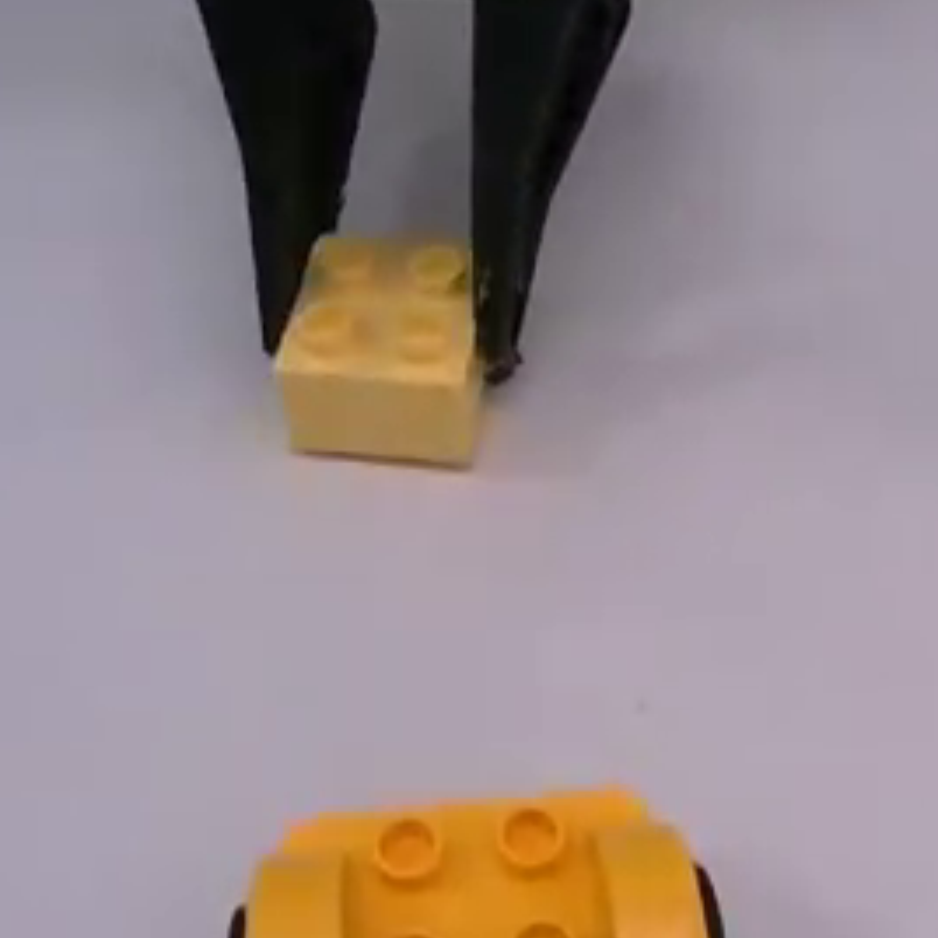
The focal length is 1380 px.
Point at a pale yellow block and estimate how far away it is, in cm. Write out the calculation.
Position in the image: (376, 365)
Opposite edges: (374, 457), (385, 244)
Apparent span = √((385 - 374)² + (457 - 244)²) = 213 px
Actual span ≈ 3.7 cm
Depth = focal length × actual span / apparent span = 1380 × 3.7 / 213 = 24.0 cm
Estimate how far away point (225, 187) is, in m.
0.281
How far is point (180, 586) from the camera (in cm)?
22.6
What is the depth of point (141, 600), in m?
0.224
